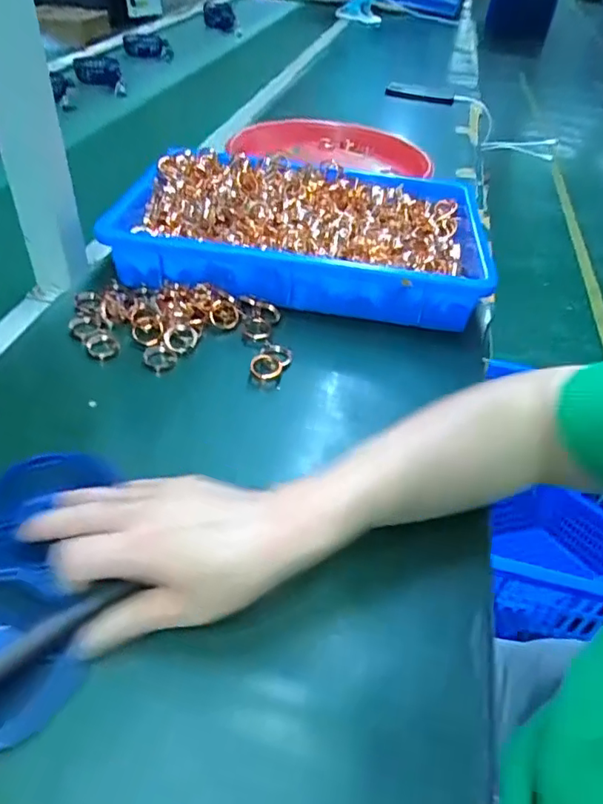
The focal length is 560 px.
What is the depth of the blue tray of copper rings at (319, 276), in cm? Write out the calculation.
Opposite edges: (94, 228), (494, 258)
True size ≈ 43.8 cm
Size in the image = √((494 - 94)² + (258 - 228)²) = 401 px
Distance from the camera = focal length · true size / size in the image = 560 · 43.8 / 401 = 61.2 cm
